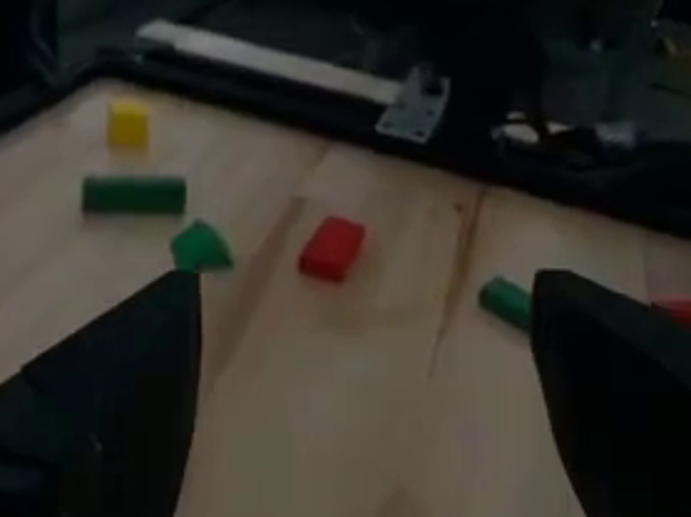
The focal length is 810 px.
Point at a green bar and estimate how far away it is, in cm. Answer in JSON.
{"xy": [113, 192], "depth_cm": 58.9}
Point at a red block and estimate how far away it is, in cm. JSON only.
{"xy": [329, 252], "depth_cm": 57.0}
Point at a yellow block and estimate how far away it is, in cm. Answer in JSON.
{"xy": [130, 115], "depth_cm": 68.8}
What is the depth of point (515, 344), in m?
0.532
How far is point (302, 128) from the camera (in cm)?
77.2
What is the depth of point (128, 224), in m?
0.588
